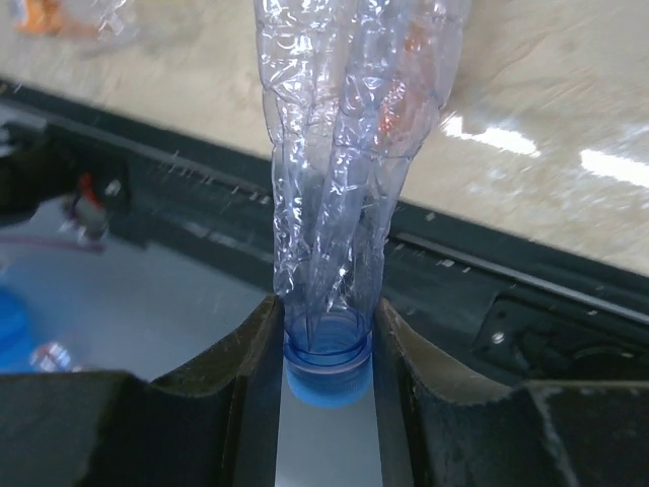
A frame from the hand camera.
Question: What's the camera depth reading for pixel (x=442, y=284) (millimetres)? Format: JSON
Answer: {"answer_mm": 349}

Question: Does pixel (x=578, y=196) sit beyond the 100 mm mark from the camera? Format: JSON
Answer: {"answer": true}

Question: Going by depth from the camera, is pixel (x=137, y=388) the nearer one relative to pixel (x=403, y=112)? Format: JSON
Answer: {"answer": true}

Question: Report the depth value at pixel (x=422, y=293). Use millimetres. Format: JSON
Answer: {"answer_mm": 360}

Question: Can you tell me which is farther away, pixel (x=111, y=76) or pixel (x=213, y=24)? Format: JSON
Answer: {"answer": "pixel (x=111, y=76)"}

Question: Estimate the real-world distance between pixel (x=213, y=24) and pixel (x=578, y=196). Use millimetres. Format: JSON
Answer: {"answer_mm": 314}

